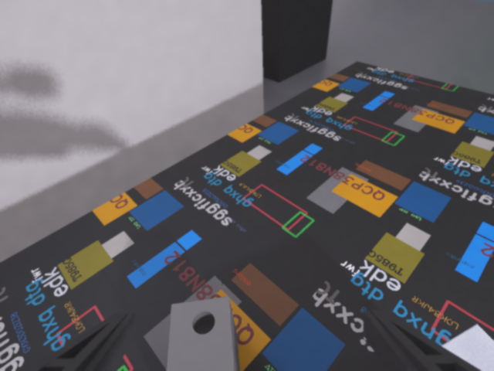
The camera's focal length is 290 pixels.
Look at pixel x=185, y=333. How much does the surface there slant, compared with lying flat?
About 0°.
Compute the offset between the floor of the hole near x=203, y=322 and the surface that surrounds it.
About 0.015 m.
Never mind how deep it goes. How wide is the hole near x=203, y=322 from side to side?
About 0.013 m.
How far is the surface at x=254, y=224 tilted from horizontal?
About 0°.
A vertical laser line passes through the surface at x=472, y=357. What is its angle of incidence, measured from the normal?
About 0°.
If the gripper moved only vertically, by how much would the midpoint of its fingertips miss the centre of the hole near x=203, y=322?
About 0.042 m.
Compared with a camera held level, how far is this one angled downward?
About 43°.
